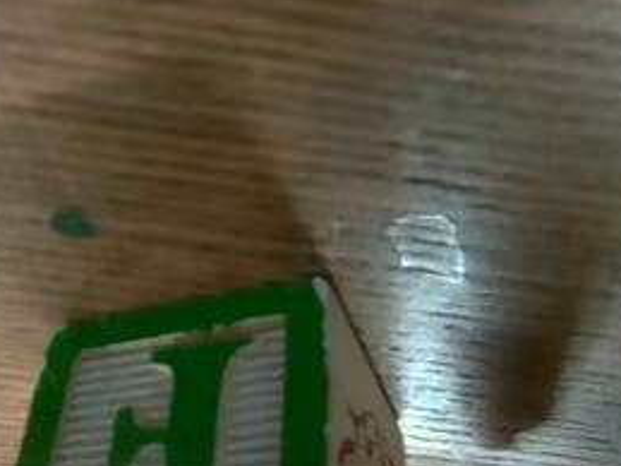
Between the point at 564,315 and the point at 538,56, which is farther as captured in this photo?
the point at 564,315

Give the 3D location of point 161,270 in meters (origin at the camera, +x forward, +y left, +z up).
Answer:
(0.071, 0.014, -0.003)

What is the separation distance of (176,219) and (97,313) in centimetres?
1.7

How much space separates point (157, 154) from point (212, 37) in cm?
1.1

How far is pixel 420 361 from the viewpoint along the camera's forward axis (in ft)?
0.264

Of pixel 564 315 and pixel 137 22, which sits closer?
pixel 137 22

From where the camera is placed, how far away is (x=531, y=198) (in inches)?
2.53

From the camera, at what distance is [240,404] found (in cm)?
6.5

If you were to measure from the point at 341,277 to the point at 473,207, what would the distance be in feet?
0.044

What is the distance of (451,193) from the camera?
6.4 cm

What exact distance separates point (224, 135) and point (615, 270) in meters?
0.036

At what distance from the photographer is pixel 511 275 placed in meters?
0.071

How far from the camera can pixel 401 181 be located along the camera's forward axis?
6.3 cm

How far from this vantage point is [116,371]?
72 mm

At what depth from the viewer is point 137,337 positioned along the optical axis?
73 mm

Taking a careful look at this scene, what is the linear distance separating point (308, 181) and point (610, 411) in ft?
0.157

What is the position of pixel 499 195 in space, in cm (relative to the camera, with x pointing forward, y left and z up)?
(6.4, -1.5, 0.3)

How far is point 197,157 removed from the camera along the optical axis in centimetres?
6.1

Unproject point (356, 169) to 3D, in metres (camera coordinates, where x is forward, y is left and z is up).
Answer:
(0.062, -0.003, 0.005)
